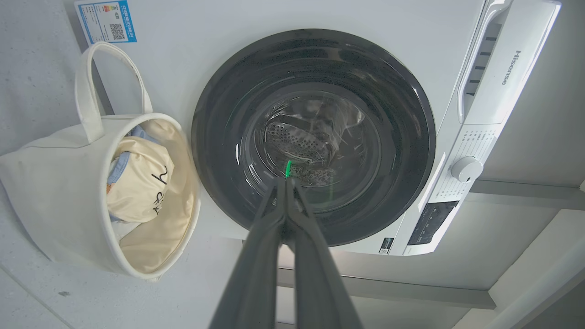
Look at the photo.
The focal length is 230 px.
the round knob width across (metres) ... 0.057
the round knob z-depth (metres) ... 0.462
